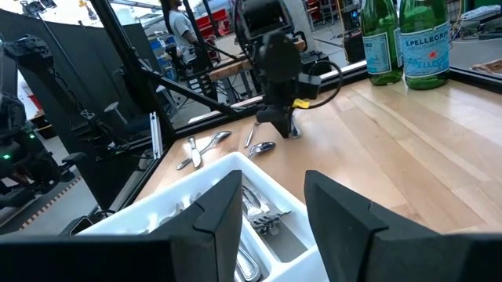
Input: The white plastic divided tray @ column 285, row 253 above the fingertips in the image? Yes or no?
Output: No
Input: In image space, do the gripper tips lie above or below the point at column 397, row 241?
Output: Above
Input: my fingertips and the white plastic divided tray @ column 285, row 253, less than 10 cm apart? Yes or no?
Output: No
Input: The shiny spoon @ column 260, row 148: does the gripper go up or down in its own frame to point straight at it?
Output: Down
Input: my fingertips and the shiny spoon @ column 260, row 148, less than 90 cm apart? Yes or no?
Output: Yes
